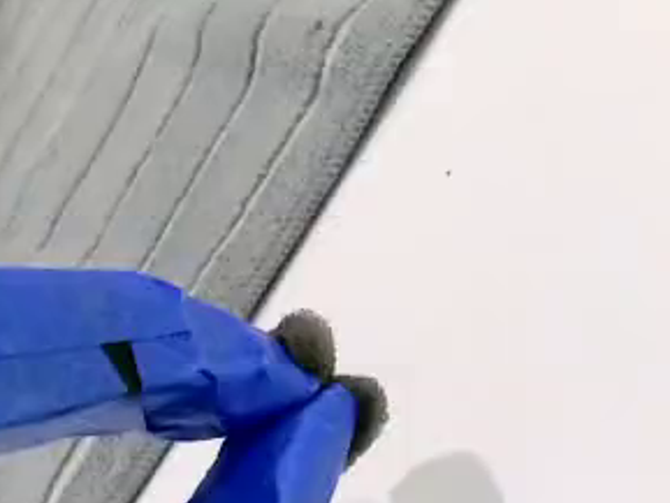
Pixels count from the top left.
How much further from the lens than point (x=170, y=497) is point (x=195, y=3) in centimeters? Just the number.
5.9
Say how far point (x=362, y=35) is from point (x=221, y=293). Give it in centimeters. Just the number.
5.6
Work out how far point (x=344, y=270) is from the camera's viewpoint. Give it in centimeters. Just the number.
18.3
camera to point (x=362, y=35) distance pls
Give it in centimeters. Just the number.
20.1
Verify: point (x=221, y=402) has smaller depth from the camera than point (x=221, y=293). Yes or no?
Yes.
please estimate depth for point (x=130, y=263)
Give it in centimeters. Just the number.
23.6
